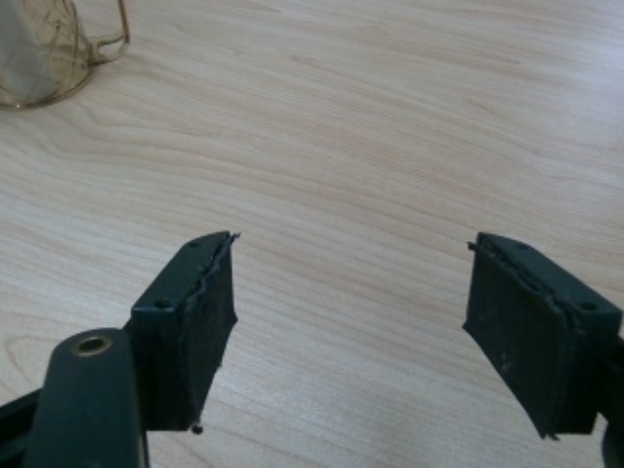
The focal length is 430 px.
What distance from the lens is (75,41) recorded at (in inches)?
9.52

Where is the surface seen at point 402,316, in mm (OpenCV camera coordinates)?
(37, 33, 171)

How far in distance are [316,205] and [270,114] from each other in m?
0.07

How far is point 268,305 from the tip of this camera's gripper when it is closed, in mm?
70

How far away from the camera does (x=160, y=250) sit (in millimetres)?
188

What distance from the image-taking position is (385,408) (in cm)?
14.9

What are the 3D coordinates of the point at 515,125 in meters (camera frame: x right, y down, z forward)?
(0.118, -0.063, 0.244)

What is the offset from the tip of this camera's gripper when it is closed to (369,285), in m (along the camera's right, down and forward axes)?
(0.015, 0.015, 0.067)

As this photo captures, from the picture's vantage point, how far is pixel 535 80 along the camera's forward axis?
0.27 meters

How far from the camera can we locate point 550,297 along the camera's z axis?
0.240 ft

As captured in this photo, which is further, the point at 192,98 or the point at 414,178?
the point at 192,98

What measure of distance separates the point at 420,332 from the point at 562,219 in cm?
9.7

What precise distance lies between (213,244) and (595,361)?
0.248 feet

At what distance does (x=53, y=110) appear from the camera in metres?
0.24

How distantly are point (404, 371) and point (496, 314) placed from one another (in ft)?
0.25

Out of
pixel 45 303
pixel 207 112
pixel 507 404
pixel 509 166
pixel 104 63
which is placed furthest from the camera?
pixel 104 63

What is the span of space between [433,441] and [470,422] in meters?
0.02

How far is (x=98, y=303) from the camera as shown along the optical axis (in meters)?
0.17

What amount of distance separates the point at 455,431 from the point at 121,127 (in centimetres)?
22.1

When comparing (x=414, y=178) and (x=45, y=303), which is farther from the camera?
(x=414, y=178)

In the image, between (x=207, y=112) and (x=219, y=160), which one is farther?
(x=207, y=112)

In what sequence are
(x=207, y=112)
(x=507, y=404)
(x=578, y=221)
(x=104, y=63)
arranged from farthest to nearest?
(x=104, y=63) → (x=207, y=112) → (x=578, y=221) → (x=507, y=404)

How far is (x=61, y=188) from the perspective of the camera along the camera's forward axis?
0.684 feet

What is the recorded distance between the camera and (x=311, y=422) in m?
0.15

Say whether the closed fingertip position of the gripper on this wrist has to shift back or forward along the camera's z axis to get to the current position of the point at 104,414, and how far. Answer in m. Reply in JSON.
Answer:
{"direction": "back", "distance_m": 0.059}

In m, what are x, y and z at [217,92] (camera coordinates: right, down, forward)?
(-0.057, -0.086, 0.257)

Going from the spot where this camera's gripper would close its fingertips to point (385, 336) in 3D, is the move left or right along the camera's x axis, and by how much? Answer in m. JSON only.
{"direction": "right", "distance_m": 0.019}
